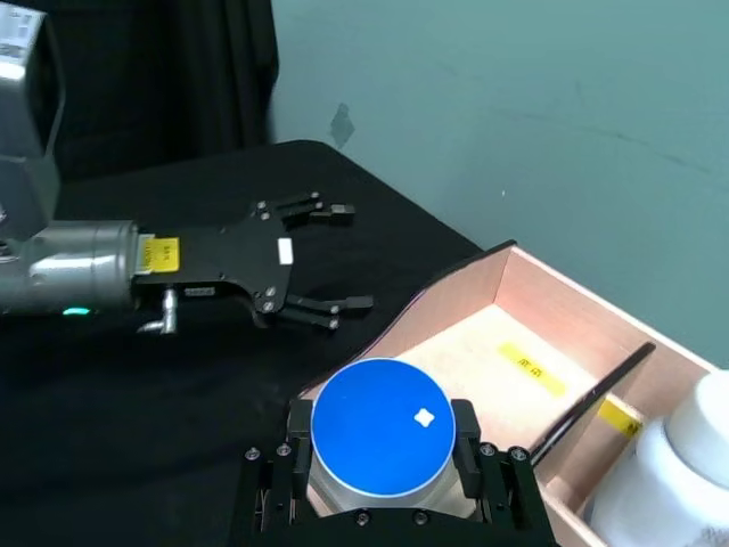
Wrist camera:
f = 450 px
The jar at (385, 429) — depth?
(A) 23.7 centimetres
(B) 14.4 centimetres
(C) 8.8 centimetres
(D) 5.3 centimetres
-> (B)
How much distance separates the camera from pixel (92, 416)?
(A) 16.0 centimetres
(B) 34.6 centimetres
(C) 74.5 centimetres
-> (B)
Assess if pixel (133, 30) is at a larger distance from the camera than pixel (50, 396).
(A) Yes
(B) No
-> (A)
Camera distance of pixel (723, 160)?
(A) 33.4 centimetres
(B) 49.7 centimetres
-> (A)
Pixel (685, 127) is how far from the camera?
(A) 19.3 centimetres
(B) 62.3 centimetres
(C) 112.0 centimetres
(D) 34.7 centimetres
-> (D)
